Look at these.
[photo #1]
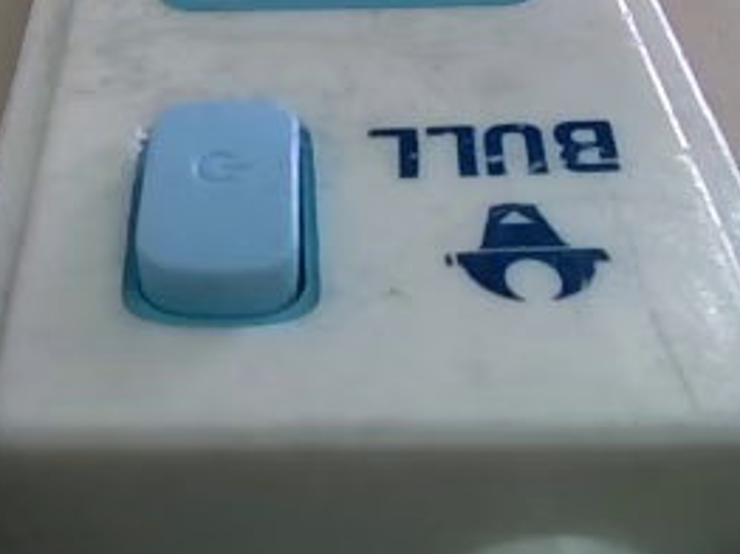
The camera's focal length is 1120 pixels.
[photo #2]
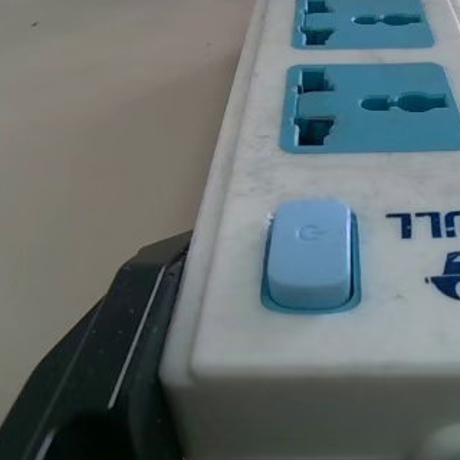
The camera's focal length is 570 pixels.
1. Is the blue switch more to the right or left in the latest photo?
right
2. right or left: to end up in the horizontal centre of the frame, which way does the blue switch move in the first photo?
right
